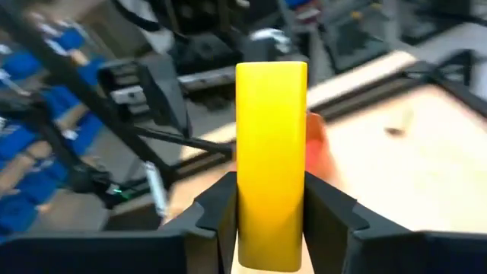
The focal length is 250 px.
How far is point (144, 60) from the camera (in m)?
0.191
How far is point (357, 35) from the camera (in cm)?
203.9
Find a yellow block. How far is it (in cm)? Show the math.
Position in the image: (271, 81)
Opposite edges: (237, 165), (304, 166)
Size in pixels = √((304 − 237)² + (166 − 165)²) = 67 px
Physical size ≈ 2.4 cm
Distance from the camera = focal length × physical size / size in pixels = 250 × 2.4 / 67 = 9.0 cm
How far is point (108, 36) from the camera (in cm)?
456.9
